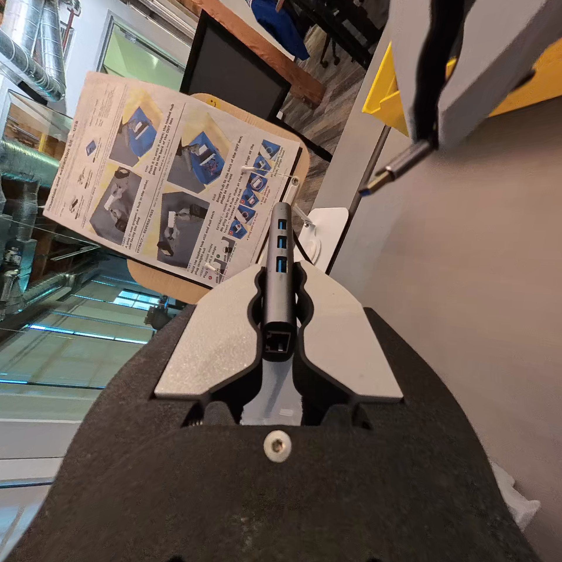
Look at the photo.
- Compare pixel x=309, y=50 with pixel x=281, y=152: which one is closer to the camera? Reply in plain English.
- The closer one is pixel x=281, y=152.
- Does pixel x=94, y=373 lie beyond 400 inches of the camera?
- no
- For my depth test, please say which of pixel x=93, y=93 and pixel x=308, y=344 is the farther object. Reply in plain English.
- pixel x=93, y=93
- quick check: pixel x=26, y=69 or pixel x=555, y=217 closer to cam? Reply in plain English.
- Pixel x=555, y=217 is nearer.
